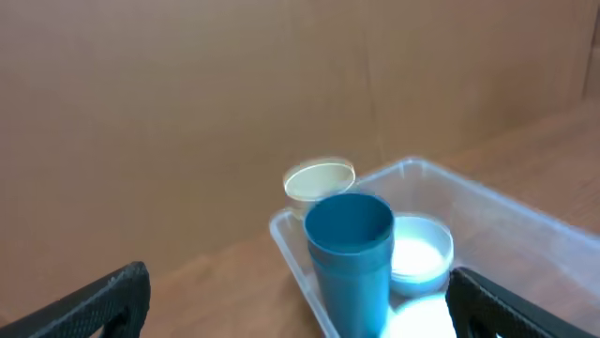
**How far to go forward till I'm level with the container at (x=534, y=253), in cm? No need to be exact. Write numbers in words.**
twenty-one centimetres

